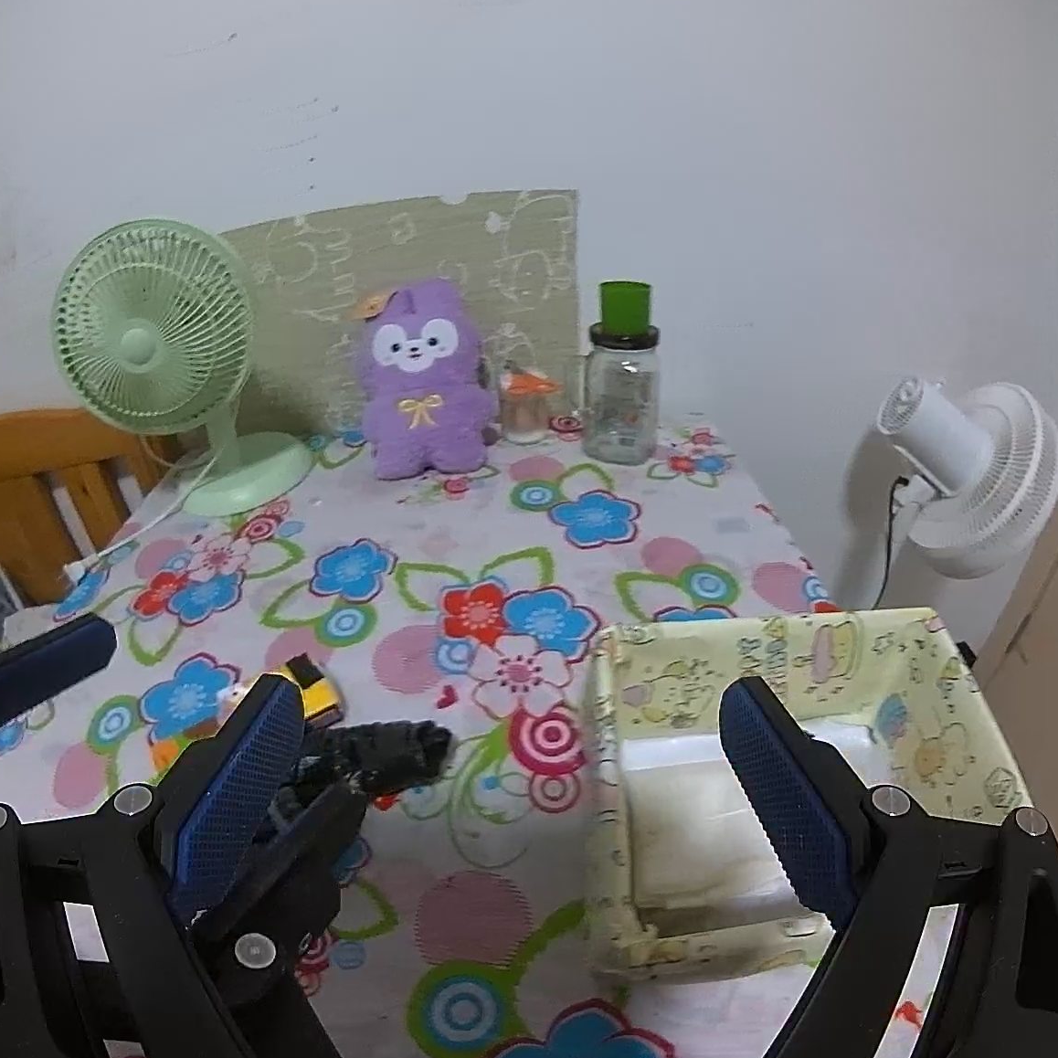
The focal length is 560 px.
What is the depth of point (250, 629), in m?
0.414
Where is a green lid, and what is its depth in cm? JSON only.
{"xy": [623, 300], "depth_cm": 50.8}
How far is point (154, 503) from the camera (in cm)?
58.7
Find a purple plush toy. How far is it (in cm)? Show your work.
Location: (425, 415)
Opposite edges: (362, 384), (477, 372)
Size in the image = sqrt((477 - 362)**2 + (384 - 372)**2) = 116 px
True size ~ 12.5 cm
Depth = focal length * true size / size in the image = 560 * 12.5 / 116 = 60.3 cm
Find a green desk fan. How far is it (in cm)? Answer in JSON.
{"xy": [151, 308], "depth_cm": 39.1}
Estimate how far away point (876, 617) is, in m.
0.249
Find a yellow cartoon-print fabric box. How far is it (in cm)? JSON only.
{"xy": [892, 675], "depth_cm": 26.6}
